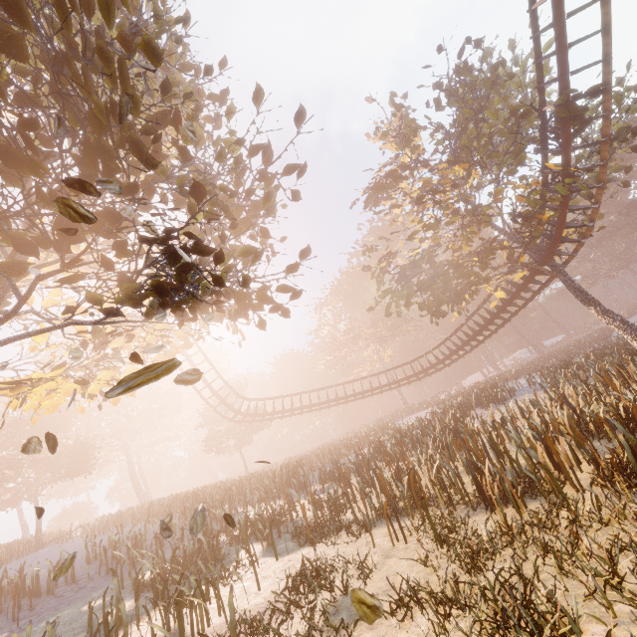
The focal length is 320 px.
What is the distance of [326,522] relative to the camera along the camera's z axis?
955 centimetres

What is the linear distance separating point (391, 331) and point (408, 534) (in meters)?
42.3

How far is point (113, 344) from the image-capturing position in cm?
859

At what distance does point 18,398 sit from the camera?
8.28 meters

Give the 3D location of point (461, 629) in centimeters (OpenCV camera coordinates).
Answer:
(164, 357, 365)

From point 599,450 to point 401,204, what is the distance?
52.8 feet

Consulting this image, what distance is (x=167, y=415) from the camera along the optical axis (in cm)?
4653

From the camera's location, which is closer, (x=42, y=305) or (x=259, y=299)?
(x=259, y=299)

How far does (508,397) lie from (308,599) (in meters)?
21.3

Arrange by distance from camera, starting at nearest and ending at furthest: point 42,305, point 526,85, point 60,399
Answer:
point 42,305
point 60,399
point 526,85

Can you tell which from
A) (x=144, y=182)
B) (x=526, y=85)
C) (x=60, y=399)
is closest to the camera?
(x=144, y=182)

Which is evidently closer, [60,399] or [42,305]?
[42,305]

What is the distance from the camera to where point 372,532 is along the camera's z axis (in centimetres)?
801

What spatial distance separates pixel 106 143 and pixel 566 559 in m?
8.26

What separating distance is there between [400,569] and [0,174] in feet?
29.0

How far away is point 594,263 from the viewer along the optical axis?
7381cm

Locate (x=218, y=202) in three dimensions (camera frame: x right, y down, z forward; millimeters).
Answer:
(-1753, -2032, 5582)

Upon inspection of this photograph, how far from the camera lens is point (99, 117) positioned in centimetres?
386

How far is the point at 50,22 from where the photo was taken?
4332mm

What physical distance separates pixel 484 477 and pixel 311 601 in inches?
173

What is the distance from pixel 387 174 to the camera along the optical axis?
17.4m

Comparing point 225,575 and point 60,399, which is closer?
point 225,575

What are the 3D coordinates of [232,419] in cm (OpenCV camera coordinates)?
(-723, 848, 2673)
